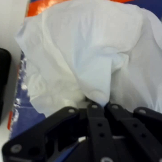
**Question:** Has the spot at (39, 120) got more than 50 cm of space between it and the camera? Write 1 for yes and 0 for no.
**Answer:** 0

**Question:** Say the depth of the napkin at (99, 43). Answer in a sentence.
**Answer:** The napkin at (99, 43) sits about 13.8 cm away.

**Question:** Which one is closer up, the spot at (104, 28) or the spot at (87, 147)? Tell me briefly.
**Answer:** The spot at (87, 147), by the look of it.

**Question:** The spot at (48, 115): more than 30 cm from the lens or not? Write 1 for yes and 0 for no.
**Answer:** 0

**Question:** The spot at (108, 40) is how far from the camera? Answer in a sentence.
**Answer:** I'd estimate 14.0 cm.

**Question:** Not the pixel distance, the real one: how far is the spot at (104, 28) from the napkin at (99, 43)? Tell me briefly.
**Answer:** ~1.3 cm

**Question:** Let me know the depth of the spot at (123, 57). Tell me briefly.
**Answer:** Close to 14.6 cm.

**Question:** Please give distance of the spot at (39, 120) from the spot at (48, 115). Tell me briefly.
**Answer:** roughly 3.5 cm

